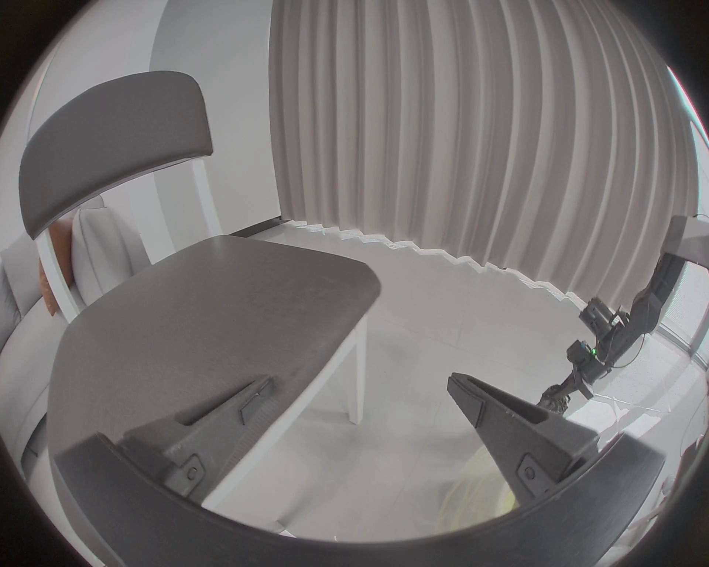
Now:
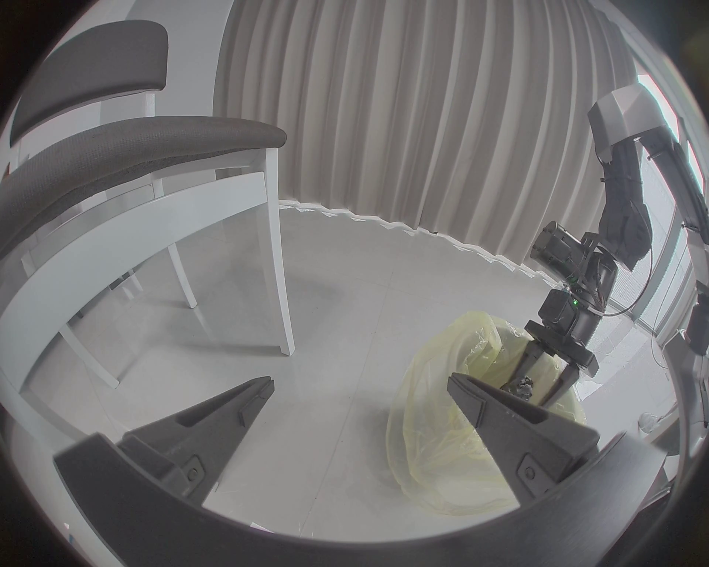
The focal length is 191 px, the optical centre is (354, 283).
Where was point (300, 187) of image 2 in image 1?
[363, 218]
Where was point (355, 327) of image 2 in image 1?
[421, 395]
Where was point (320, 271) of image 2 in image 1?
[388, 325]
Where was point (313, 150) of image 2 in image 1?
[374, 180]
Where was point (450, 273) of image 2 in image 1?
[519, 324]
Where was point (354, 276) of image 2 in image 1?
[422, 332]
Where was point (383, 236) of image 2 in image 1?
[451, 276]
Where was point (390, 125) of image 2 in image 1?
[455, 153]
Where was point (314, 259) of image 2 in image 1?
[381, 309]
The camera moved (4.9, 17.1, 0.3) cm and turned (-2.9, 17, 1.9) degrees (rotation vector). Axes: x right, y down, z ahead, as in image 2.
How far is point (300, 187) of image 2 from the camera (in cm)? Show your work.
Same point in image 1: (363, 218)
Lens distortion: too large to triangulate
Depth by eye ≈ 130.0 cm
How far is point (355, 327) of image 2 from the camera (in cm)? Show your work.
Same point in image 1: (421, 395)
Lens distortion: too large to triangulate
Depth by eye ≈ 54.0 cm
